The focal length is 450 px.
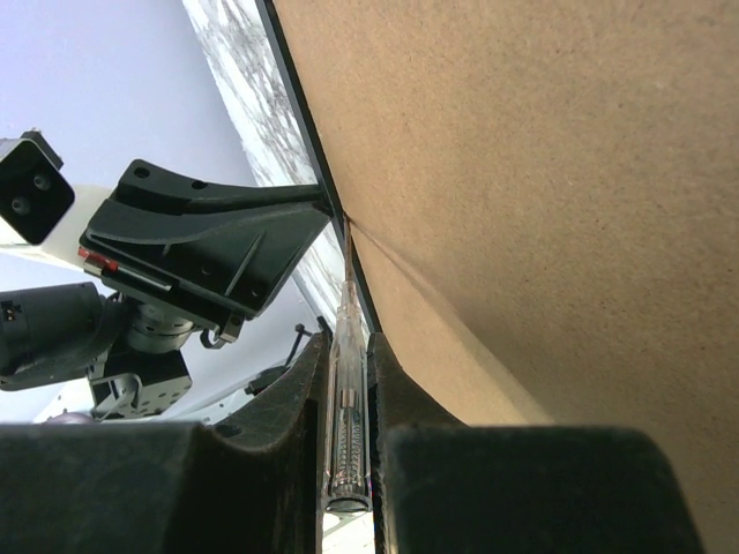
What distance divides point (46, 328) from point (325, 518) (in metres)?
0.25

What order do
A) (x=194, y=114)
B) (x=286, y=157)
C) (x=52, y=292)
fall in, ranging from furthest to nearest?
(x=194, y=114) → (x=286, y=157) → (x=52, y=292)

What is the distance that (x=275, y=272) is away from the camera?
9.75 inches

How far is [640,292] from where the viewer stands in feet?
0.23

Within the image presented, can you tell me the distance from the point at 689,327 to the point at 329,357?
8.0 centimetres

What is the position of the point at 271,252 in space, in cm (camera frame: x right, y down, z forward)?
(-5.3, -1.5, 23.7)

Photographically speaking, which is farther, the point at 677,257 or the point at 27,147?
the point at 27,147

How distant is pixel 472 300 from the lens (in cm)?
13.0

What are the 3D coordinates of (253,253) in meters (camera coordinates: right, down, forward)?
(-0.062, -0.014, 0.236)

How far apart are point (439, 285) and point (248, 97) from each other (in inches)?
12.80

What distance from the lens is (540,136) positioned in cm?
7.4

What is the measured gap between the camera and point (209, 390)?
98.4 cm

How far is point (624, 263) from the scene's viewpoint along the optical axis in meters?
0.07

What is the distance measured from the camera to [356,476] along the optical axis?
0.10 meters

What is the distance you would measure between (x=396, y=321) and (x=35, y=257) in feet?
0.66

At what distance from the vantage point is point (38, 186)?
23.3 cm

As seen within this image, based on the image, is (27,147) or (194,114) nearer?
(27,147)

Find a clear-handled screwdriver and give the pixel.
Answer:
(349, 450)
